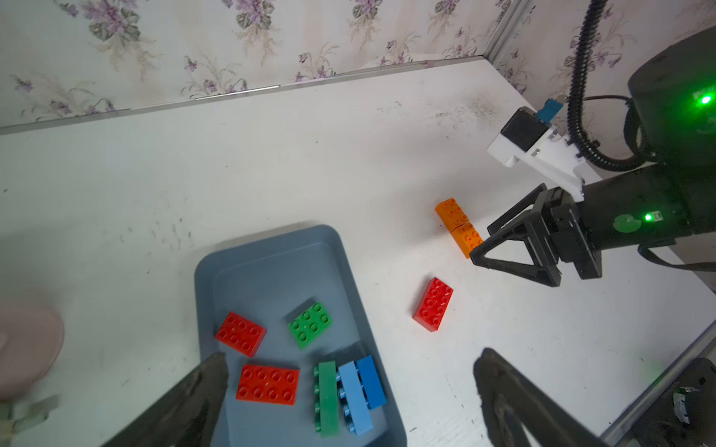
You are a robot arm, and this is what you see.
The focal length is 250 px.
**Question:** Of the grey-blue tray near (267, 278) and the green brick near (314, 320), which one is farther from the gripper's fingertips?
**Answer:** The grey-blue tray.

**Question:** Which of these two is closer to the gripper's fingertips: the orange lego brick near (448, 210) or the red lego brick near (267, 384)?
**Answer:** The red lego brick.

